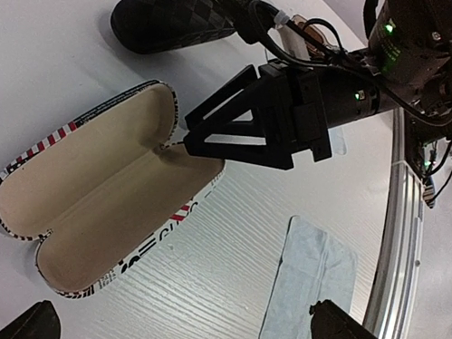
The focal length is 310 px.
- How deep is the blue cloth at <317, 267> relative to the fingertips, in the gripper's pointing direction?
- 16.8 cm.
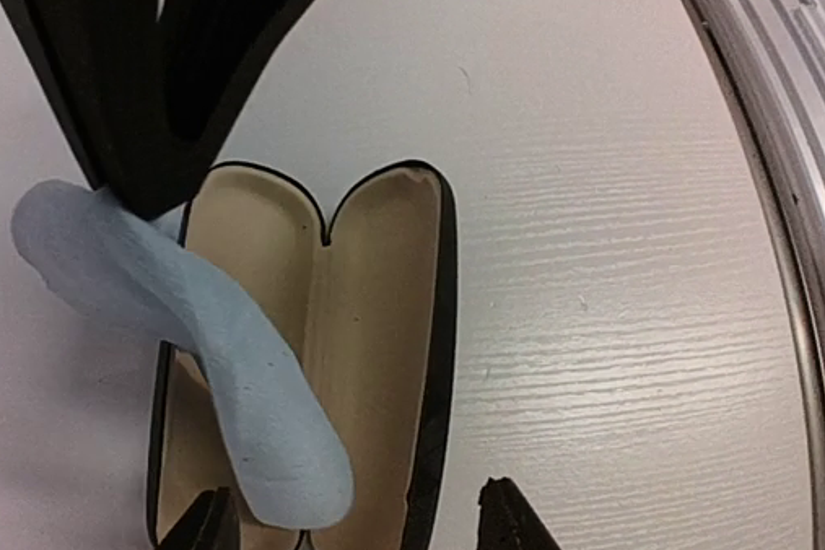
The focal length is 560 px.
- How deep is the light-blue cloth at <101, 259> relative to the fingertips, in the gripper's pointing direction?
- 2.7 cm.
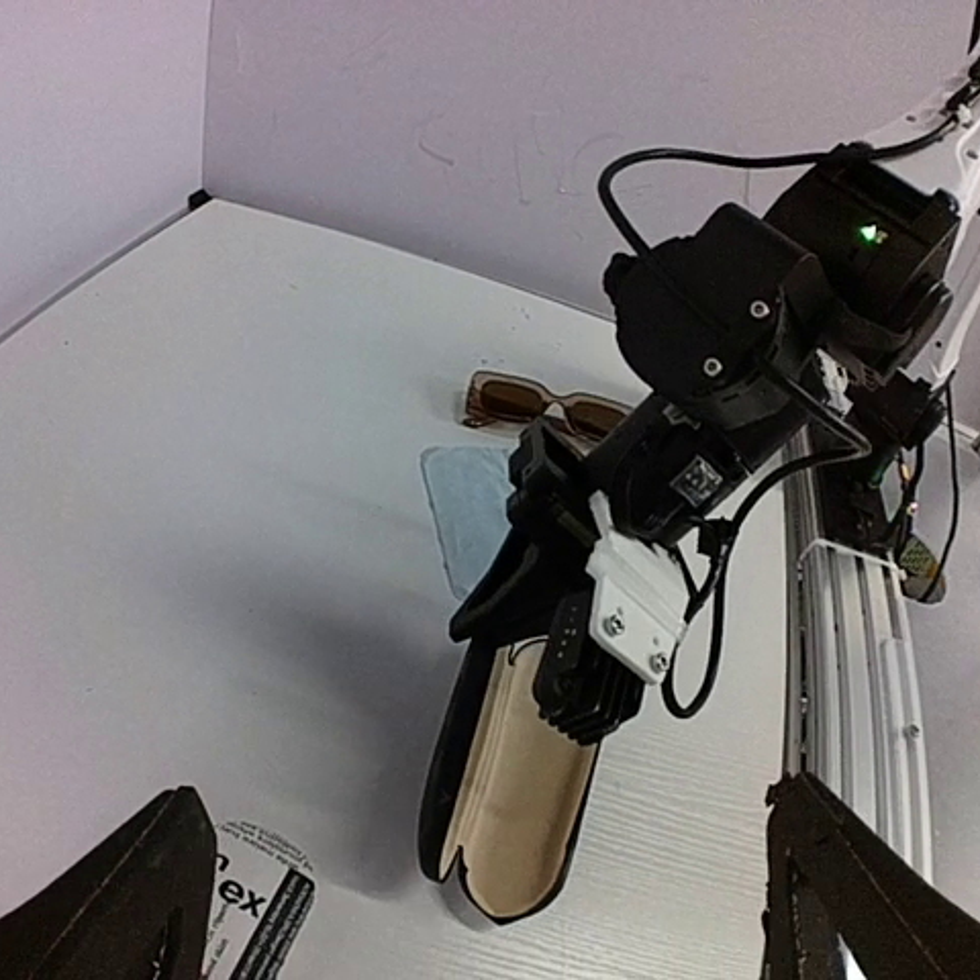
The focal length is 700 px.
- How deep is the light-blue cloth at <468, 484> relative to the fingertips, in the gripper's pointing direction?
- 40.3 cm.
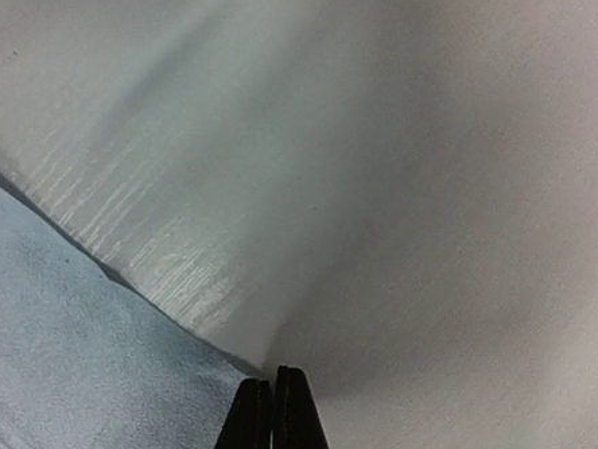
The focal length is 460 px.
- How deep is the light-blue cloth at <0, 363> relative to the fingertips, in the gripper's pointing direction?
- 0.6 cm.
